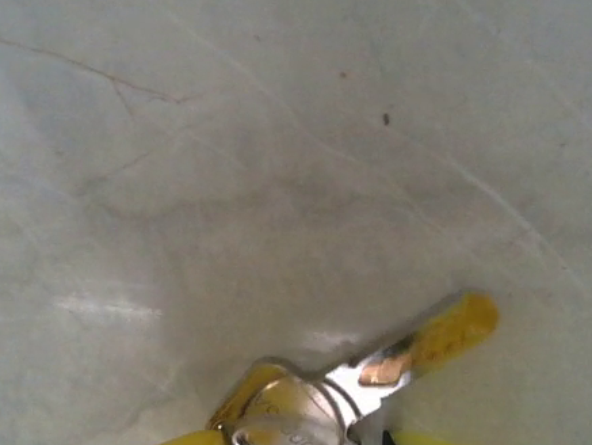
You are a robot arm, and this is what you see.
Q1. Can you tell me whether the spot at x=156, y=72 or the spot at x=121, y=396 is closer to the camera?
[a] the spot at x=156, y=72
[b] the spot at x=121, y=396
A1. a

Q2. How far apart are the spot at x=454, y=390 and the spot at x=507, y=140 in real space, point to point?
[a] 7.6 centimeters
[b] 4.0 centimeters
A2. b

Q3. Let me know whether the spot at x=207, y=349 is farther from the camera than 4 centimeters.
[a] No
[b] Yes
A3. b

